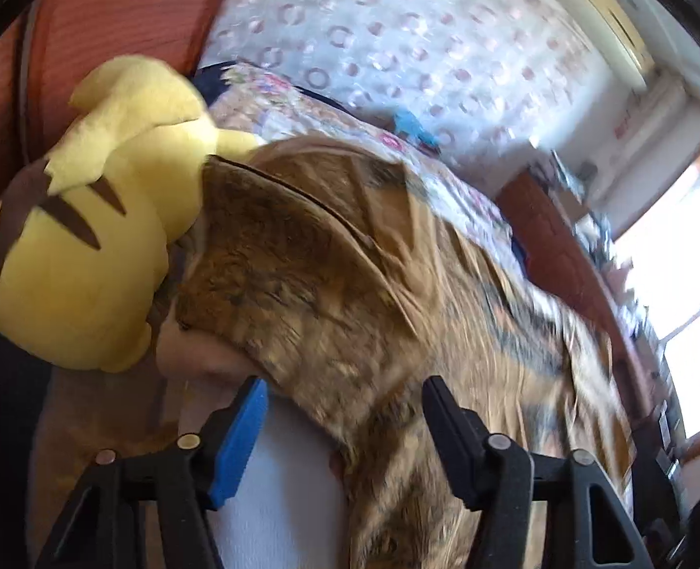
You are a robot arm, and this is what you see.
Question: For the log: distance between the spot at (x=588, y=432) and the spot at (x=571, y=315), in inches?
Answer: 8.1

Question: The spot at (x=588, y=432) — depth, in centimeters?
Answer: 26.6

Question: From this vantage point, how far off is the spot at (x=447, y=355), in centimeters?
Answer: 18.5

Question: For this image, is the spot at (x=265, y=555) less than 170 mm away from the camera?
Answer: yes

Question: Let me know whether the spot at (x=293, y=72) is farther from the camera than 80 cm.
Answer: yes

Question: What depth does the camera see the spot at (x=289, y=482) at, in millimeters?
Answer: 112

